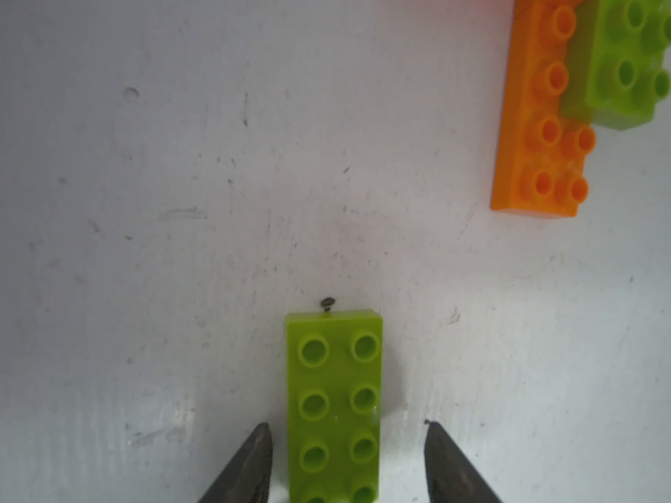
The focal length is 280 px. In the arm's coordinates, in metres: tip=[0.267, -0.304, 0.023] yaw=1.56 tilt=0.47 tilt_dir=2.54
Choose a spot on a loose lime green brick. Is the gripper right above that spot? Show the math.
Loose lime green brick: at (333, 405)
Going straight down, the gripper lands at: (330, 426)
Gap right in the image ≈ -0.001 m
Gap up in the image ≈ 0.012 m
Image right, in the arm's axes = (cos(yaw), sin(yaw)) = (cos(1.56), sin(1.56)) = (0.011, 1.000)
Image up, in the arm's axes = (-sin(yaw), cos(yaw)) = (-1.000, 0.011)
Move = gap right * image right + gap up * image up = -0.001 * (0.011, 1.000) + 0.012 * (-1.000, 0.011) = (-0.012, -0.001) m
Target = tip + move = (0.267, -0.304) + (-0.012, -0.001) = (0.255, -0.305) m
Length of the move = sqrt((-0.012)^2 + (-0.001)^2) = 0.012 m
Lined up (within 0.02 m)? 0.012 < 0.02, so yes
